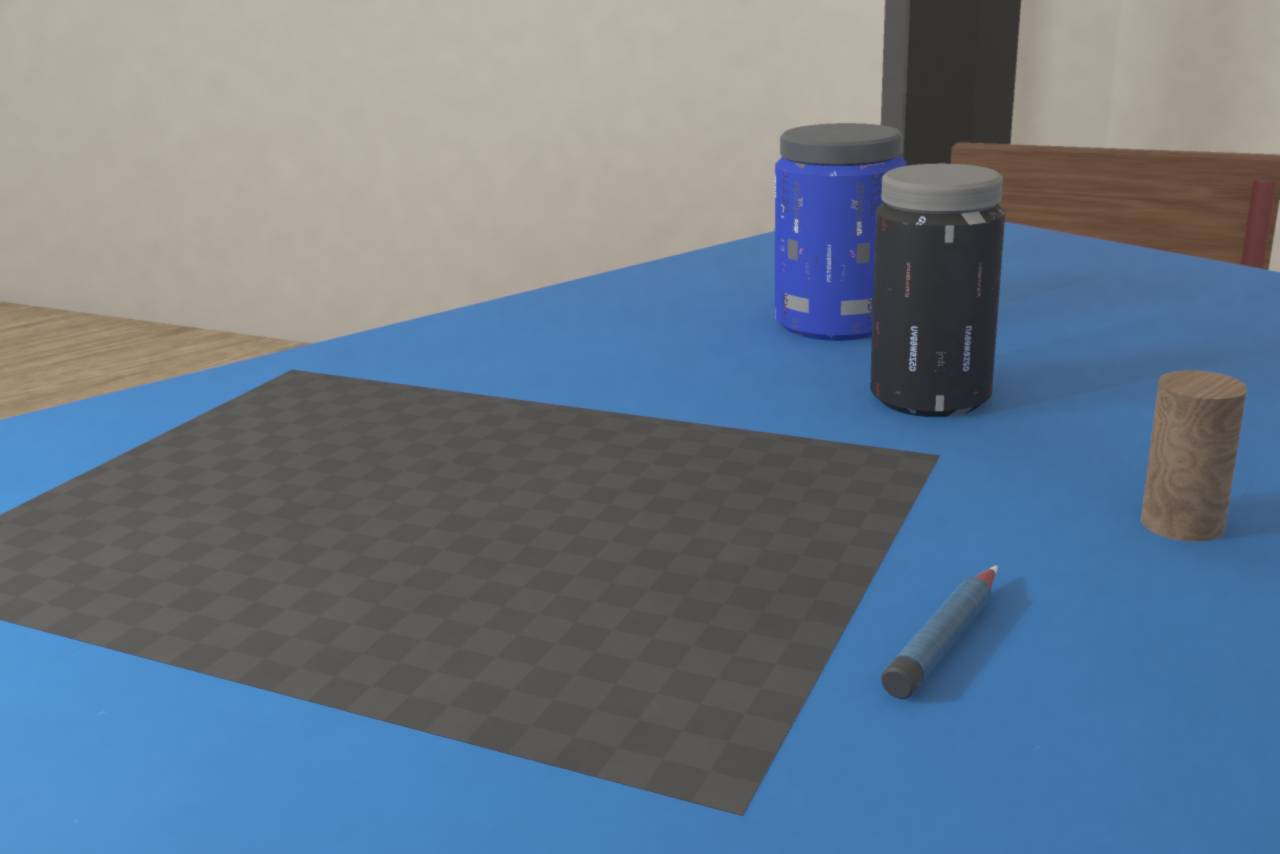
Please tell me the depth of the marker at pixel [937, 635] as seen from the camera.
45.7 cm.
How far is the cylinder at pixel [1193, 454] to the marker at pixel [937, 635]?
15.7 cm.
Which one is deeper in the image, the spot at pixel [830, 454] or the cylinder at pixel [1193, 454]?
The spot at pixel [830, 454].
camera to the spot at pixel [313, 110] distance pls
344.9 cm.
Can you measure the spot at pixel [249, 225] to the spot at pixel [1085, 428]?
341.4 cm.
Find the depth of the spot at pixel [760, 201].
296.1 cm.
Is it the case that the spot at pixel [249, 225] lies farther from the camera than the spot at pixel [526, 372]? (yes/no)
Yes.
